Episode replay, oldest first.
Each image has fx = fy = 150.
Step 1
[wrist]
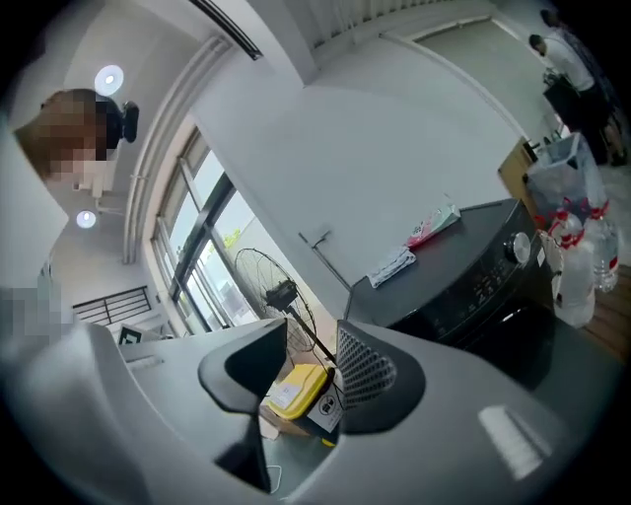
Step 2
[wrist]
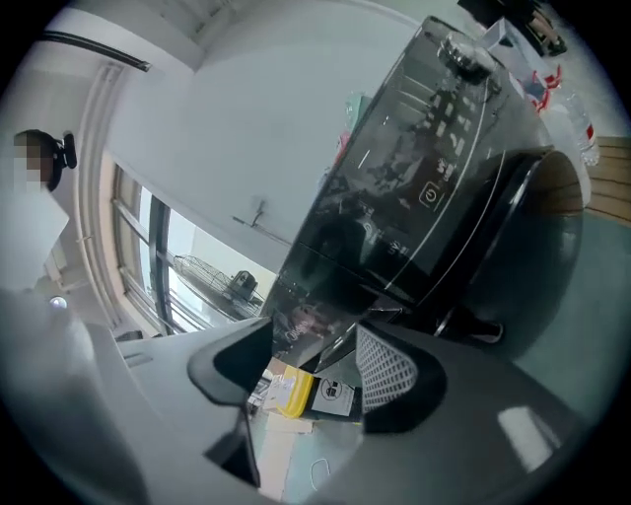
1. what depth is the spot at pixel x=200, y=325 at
about 1.72 meters
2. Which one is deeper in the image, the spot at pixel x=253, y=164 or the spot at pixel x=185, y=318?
the spot at pixel x=185, y=318
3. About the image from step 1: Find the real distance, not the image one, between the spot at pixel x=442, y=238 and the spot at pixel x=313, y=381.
about 0.89 meters
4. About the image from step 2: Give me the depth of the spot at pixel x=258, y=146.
about 0.75 meters
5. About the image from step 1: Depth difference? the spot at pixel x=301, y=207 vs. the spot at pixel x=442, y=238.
about 0.72 meters
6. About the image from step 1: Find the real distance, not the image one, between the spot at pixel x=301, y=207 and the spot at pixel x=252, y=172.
about 0.60 meters
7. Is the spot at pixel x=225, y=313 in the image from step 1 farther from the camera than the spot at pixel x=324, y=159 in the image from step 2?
yep
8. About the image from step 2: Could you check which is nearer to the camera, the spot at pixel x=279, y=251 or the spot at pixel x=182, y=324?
the spot at pixel x=279, y=251
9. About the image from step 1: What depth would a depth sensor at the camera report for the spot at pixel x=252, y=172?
about 1.20 meters
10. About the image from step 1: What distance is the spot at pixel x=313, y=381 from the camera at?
about 0.65 meters
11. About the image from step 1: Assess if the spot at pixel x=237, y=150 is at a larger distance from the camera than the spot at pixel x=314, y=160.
yep
